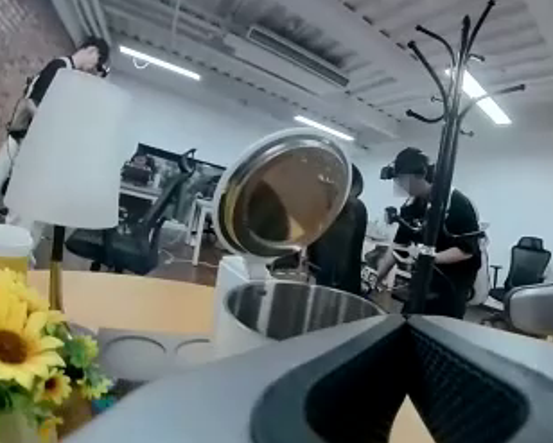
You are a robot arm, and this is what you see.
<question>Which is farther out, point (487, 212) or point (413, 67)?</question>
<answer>Point (487, 212) is deeper.</answer>
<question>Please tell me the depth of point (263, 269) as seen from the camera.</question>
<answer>It's roughly 0.9 feet from the lens.</answer>
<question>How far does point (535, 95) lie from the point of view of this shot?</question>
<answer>Around 6.6 feet.</answer>
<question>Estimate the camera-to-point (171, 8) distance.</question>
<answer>It's about 8.9 feet away.</answer>
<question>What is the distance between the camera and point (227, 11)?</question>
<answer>That's 9.3 feet.</answer>
